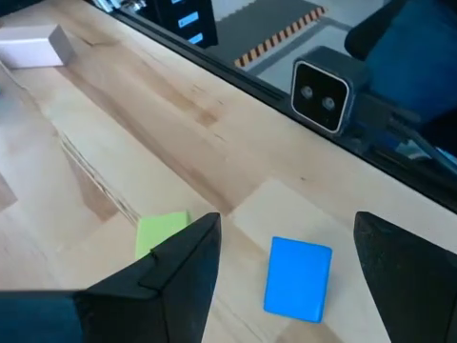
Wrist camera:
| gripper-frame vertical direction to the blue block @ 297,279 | down |
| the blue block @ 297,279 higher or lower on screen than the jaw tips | lower |
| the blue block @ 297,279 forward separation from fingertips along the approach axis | 27 mm |
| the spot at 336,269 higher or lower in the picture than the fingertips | lower |
